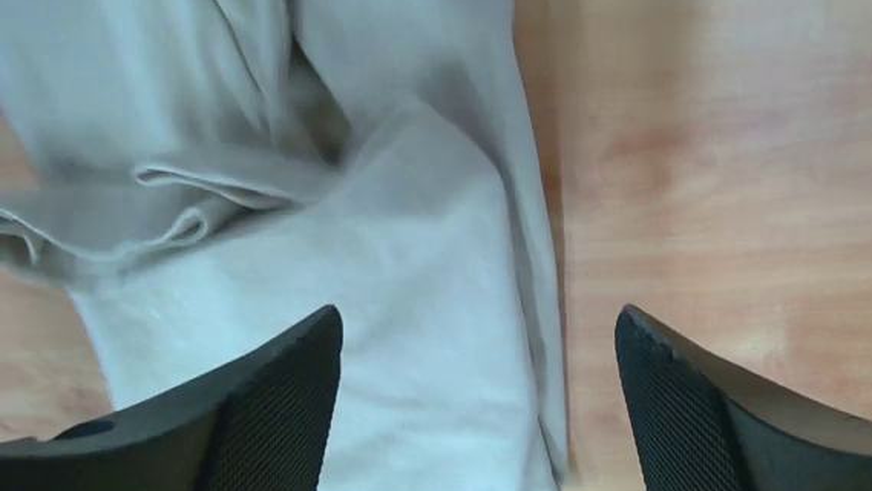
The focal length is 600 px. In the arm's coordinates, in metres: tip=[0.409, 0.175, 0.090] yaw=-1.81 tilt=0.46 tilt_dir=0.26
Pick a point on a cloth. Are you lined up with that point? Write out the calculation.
Cloth: pixel (195, 217)
Going straight down, the gripper lands at: (527, 208)
Gap right in the picture ~ -0.111 m
Gap up in the picture ~ 0.000 m
Picture right, in the arm's axes = (cos(yaw), sin(yaw)) = (cos(-1.81), sin(-1.81)) = (-0.237, -0.972)
Picture up, in the arm's axes = (-sin(yaw), cos(yaw)) = (0.972, -0.237)
Move = gap right * picture right + gap up * picture up = -0.111 * (-0.237, -0.972) + 0.000 * (0.972, -0.237) = (0.026, 0.108) m
New position = tip + move = (0.409, 0.175) + (0.026, 0.108) = (0.435, 0.283) m
Distance to move = sqrt(0.026**2 + 0.108**2) = 0.111 m
Lined up (within 0.02 m)? 0.111 >= 0.02, so no
